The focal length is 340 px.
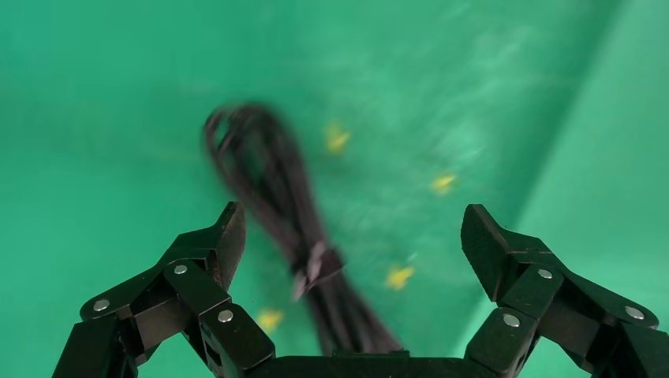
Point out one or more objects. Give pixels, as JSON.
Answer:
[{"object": "data cable", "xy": [272, 185]}]

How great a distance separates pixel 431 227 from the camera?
0.28 meters

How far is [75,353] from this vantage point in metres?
0.08

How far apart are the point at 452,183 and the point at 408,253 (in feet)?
0.22

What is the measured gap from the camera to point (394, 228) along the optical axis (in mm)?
282

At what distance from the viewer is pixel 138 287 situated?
0.10 metres

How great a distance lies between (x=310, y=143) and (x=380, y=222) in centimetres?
8.6

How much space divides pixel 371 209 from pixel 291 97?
112mm

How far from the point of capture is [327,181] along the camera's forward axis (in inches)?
11.04

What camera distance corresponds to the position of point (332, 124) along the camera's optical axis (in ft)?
0.91

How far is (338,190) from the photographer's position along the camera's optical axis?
0.922 feet

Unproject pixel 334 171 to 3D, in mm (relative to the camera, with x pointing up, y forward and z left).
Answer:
(18, 280, 1)

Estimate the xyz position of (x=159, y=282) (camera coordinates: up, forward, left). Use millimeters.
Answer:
(-28, 105, 54)

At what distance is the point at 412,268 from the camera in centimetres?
28.4

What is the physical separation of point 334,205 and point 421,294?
0.343ft
